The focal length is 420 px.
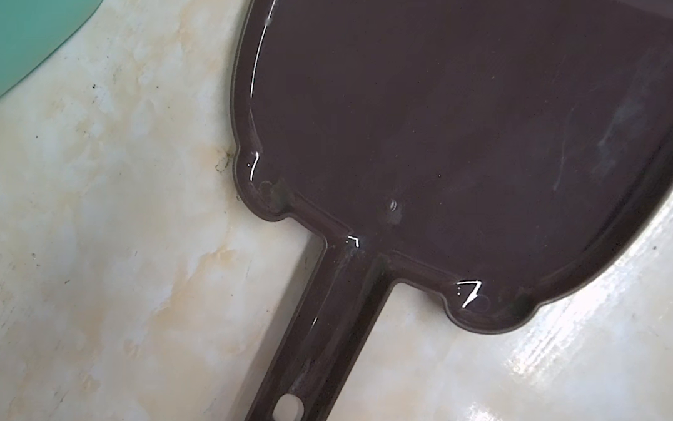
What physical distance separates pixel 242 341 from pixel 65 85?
14.5 cm

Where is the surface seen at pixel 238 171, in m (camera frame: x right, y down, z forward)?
(-0.041, -0.015, 0.171)

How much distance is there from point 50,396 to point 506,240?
8.82 inches

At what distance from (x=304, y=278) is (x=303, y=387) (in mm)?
44

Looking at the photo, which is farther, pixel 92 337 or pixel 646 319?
pixel 92 337

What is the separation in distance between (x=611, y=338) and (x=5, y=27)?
269mm

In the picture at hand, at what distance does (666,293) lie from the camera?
16.9 cm

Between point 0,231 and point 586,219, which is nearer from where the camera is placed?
point 586,219

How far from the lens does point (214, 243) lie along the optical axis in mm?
186

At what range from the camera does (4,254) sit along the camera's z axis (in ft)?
0.647

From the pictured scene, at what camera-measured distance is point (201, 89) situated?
191 millimetres

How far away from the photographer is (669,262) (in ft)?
0.555

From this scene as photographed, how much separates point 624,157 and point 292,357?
144 millimetres

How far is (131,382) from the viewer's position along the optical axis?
0.187 meters

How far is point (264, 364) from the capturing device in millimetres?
183

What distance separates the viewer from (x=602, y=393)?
168 mm

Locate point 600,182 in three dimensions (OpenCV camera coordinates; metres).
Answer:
(0.096, -0.008, 0.168)

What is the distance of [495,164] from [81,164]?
186mm

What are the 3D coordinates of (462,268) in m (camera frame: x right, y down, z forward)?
(0.048, 0.022, 0.167)

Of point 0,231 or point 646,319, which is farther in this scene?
point 0,231

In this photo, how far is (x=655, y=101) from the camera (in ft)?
0.552
